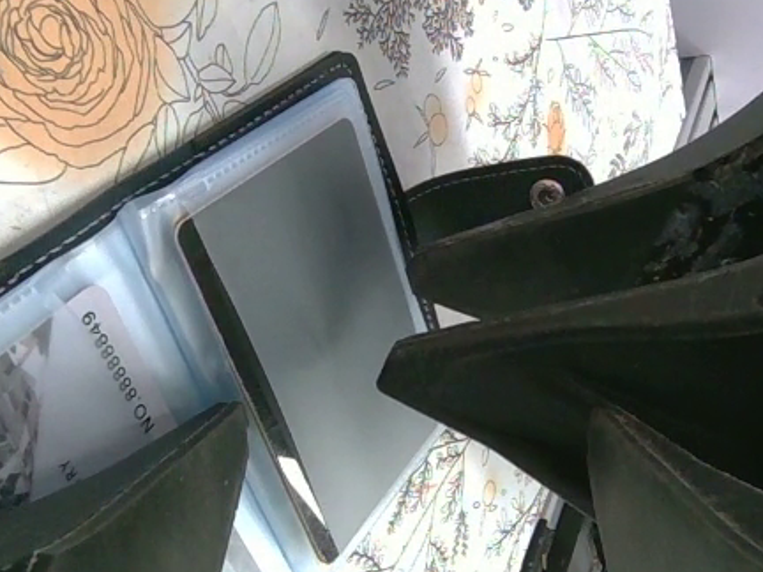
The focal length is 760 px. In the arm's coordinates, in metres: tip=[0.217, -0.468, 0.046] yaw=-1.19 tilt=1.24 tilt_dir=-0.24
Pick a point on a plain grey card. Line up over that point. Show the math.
Plain grey card: at (295, 232)
Going straight down, the gripper lands at: (311, 408)
Gap right in the image ≈ -0.007 m
Gap up in the image ≈ 0.037 m
Image right, in the arm's axes = (cos(yaw), sin(yaw)) = (cos(-1.19), sin(-1.19)) = (0.372, -0.928)
Image up, in the arm's axes = (-sin(yaw), cos(yaw)) = (0.928, 0.372)
Move = gap right * image right + gap up * image up = -0.007 * (0.372, -0.928) + 0.037 * (0.928, 0.372) = (0.032, 0.020) m
New position = tip + move = (0.217, -0.468) + (0.032, 0.020) = (0.249, -0.448) m
Distance to move = sqrt(0.032^2 + 0.020^2) = 0.038 m
Already lined up (within 0.02 m)? 0.038 >= 0.02, so no
